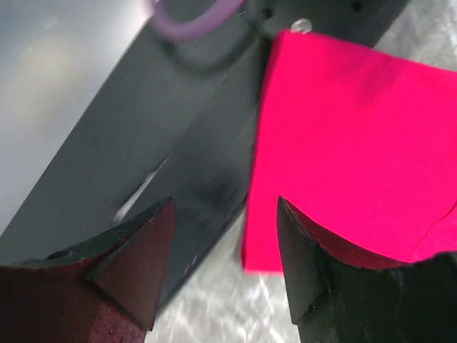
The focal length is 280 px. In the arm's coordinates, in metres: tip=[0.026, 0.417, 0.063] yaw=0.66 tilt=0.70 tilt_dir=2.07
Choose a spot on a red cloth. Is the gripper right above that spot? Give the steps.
Red cloth: at (358, 133)
Going straight down, the gripper lands at: (218, 184)
Gap right in the picture ≈ 0.100 m
Gap up in the picture ≈ 0.034 m
Picture right, in the arm's axes = (cos(yaw), sin(yaw)) = (cos(0.66), sin(0.66)) = (0.790, 0.613)
Picture up, in the arm's axes = (-sin(yaw), cos(yaw)) = (-0.613, 0.790)
Move = gap right · picture right + gap up · picture up = 0.100 · (0.790, 0.613) + 0.034 · (-0.613, 0.790) = (0.058, 0.088) m
Goal = tip + move = (0.026, 0.417) + (0.058, 0.088) = (0.084, 0.505) m
Length of the move = √(0.058² + 0.088²) = 0.105 m
Lined up (within 0.02 m)? 0.105 ≥ 0.02, so no
